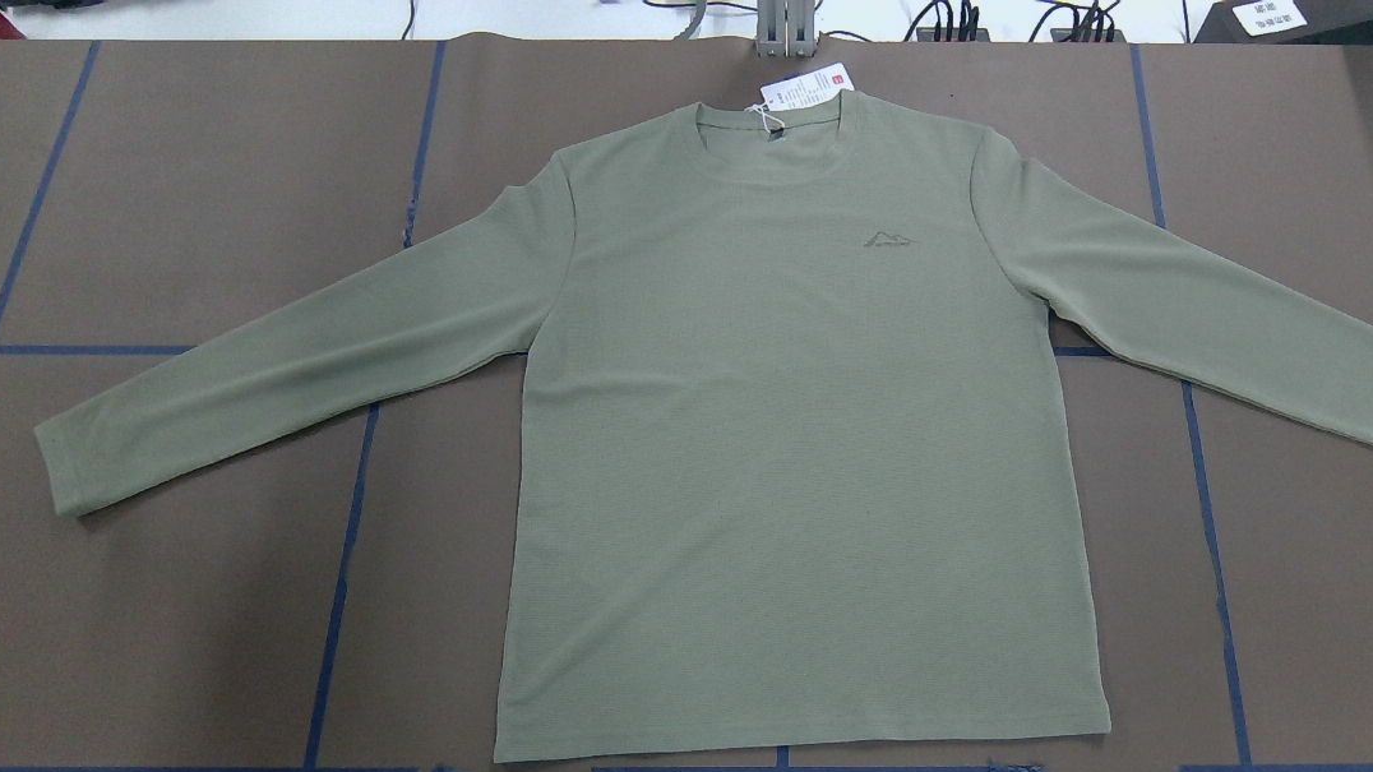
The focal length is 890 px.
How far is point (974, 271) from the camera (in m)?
0.93
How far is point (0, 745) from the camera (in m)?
0.75
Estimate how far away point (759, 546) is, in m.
0.82
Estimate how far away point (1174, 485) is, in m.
0.85
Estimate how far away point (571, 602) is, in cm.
80.2
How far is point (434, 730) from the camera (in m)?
0.77
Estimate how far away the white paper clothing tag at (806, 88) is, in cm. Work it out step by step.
Opposite edges: (764, 102), (849, 75)
Actual size: about 10.3 cm
Apparent size = sqrt((849 - 764)^2 + (102 - 75)^2) = 89 px
Depth = focal length * actual size / apparent size = 890 * 10.3 / 89 = 103.0 cm
